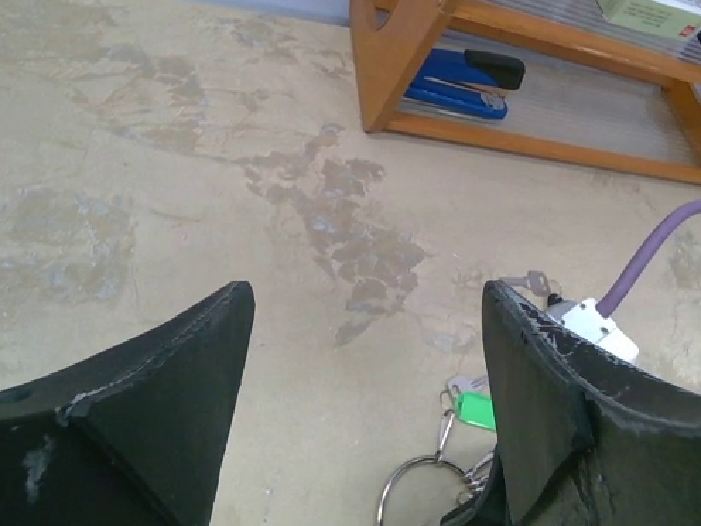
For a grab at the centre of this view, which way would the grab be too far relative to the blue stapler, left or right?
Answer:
left
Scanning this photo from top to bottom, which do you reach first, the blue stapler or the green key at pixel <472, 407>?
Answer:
the blue stapler
